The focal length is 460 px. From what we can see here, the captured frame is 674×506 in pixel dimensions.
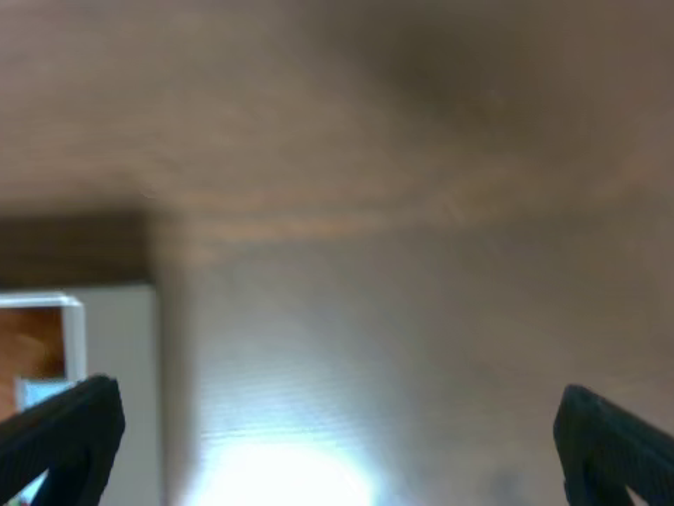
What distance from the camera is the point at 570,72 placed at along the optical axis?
1.098ft

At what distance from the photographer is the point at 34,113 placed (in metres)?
0.349

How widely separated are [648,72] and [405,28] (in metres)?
0.180

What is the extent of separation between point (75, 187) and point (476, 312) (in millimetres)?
318

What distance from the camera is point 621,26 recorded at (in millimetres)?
334

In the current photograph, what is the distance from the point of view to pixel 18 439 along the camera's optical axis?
0.215 feet

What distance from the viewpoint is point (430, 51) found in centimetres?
33.9

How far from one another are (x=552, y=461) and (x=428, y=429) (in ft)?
0.298

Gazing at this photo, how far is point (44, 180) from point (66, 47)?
10.6cm

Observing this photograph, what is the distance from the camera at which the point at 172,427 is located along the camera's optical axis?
1.113ft

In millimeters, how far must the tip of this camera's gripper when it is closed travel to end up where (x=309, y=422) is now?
257

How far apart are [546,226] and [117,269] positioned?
1.055ft

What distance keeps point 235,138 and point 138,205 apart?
0.295 feet

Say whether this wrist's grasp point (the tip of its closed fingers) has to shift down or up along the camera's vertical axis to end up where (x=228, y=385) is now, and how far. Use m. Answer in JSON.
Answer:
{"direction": "down", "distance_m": 0.064}

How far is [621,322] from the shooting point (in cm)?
32.8

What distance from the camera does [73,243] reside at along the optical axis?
34.5 cm

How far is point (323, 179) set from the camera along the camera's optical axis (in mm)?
339

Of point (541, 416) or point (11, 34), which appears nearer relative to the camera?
point (541, 416)

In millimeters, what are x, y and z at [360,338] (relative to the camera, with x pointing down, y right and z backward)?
(62, 17, -335)

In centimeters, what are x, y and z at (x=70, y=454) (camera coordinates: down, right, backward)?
(3.5, -4.7, -7.9)

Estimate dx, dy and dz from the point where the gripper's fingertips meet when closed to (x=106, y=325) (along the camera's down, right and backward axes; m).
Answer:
(0.009, -0.137, -0.176)

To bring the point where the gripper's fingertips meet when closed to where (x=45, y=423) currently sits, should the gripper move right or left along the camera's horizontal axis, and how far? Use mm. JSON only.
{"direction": "left", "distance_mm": 45}

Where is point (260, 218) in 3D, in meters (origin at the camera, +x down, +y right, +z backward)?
(-0.026, -0.057, -0.340)
